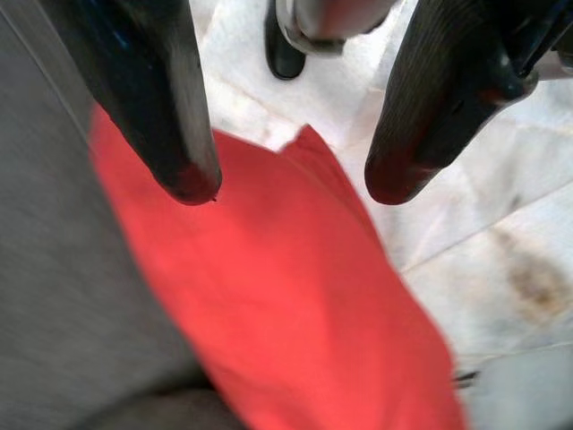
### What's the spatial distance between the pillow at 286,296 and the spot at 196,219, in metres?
0.051 metres.

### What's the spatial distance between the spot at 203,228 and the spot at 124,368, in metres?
0.134 metres.

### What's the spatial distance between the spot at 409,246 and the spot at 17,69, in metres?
0.648 metres.

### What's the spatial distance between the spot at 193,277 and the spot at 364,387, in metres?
0.096 metres.

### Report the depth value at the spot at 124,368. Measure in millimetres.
221 millimetres.

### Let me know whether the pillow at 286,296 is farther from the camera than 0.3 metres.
No.

